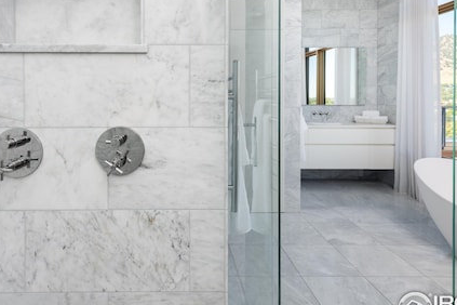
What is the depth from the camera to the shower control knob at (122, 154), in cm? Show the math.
Opposite edges: (94, 151), (145, 151)
Physical span across the line of sight ≈ 20.3 cm
Span in the image = 145 - 94 = 51 px
Focal length ≈ 340 px
Depth = focal length × physical span / span in the image = 340 × 20.3 / 51 = 135.3 cm
